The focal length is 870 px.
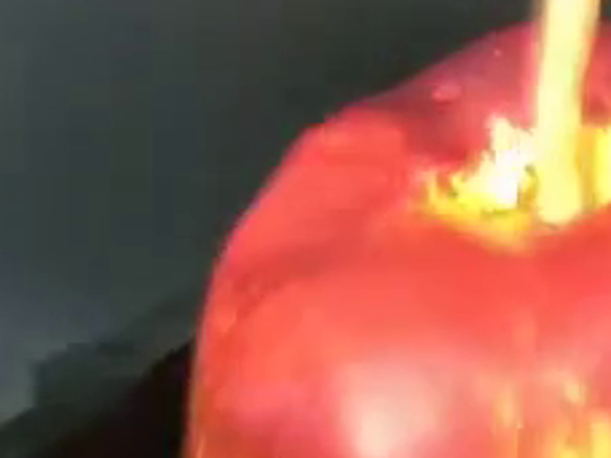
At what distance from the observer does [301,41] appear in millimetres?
126

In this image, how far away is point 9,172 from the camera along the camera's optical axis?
0.477 ft

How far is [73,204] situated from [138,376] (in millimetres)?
70

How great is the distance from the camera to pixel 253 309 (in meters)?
0.072

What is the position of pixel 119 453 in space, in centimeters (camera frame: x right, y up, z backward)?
(-1.5, -1.9, -8.0)

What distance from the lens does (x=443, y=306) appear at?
63 millimetres

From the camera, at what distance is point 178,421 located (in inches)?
3.45

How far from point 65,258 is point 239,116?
3.9 centimetres

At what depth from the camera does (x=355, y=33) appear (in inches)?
4.97

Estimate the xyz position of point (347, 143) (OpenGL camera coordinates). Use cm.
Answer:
(0.4, 0.8, -8.1)

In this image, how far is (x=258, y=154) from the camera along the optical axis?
0.449 ft

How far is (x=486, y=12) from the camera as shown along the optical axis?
0.393ft

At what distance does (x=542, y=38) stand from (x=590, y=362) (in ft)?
0.100

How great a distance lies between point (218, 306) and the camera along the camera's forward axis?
0.077 meters

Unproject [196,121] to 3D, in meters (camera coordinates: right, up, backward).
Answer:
(-0.016, 0.016, -0.136)

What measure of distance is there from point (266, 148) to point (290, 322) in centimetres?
7.1

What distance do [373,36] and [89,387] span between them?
0.067m
